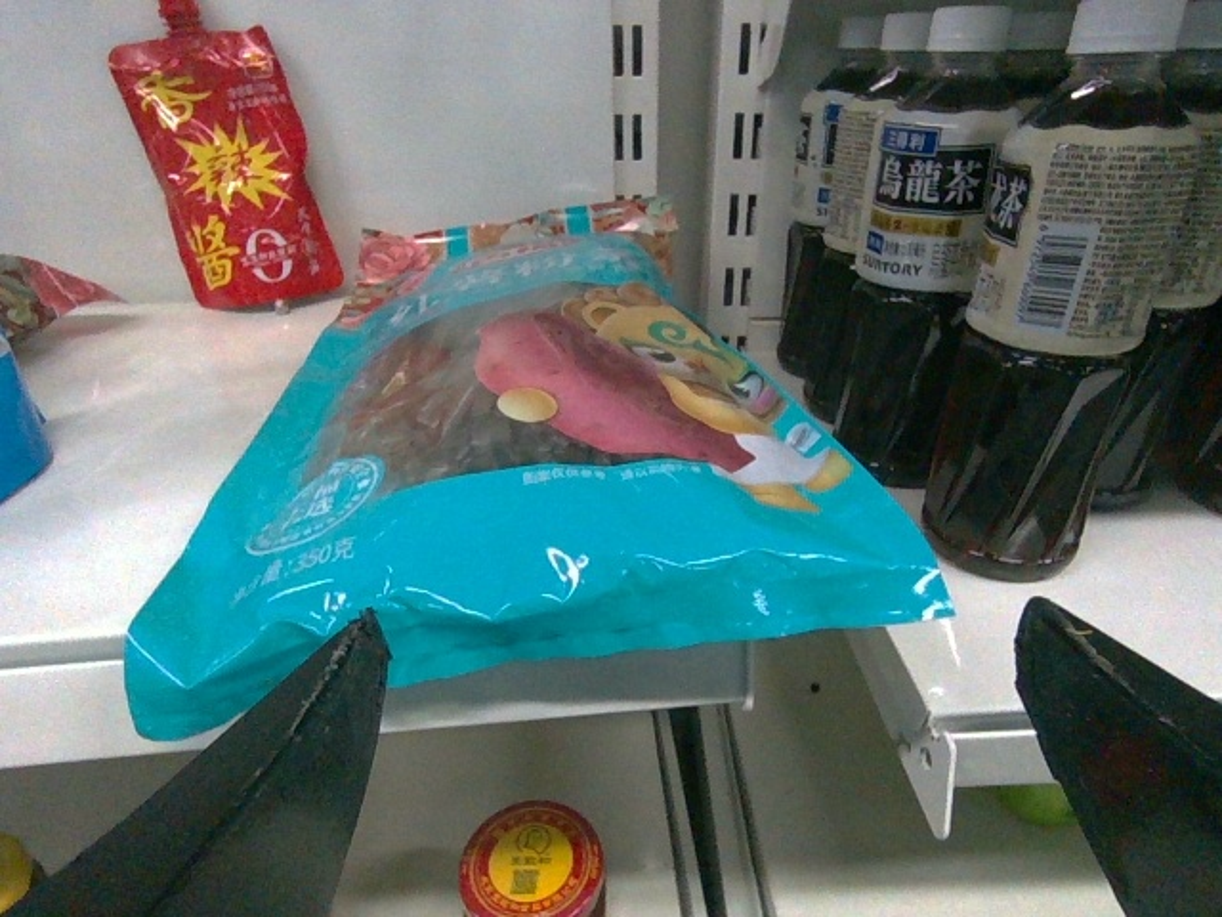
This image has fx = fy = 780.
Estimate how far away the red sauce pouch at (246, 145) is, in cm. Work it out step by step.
Real span ≈ 9.0 cm
Opposite edges: (158, 179), (303, 124)
Apparent span = sqrt((303 - 158)^2 + (179 - 124)^2) = 155 px
Depth = focal length * real span / apparent span = 780 * 9.0 / 155 = 45.3 cm
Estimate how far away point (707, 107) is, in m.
0.504
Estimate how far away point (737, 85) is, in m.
0.481
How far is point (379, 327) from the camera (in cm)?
38.3
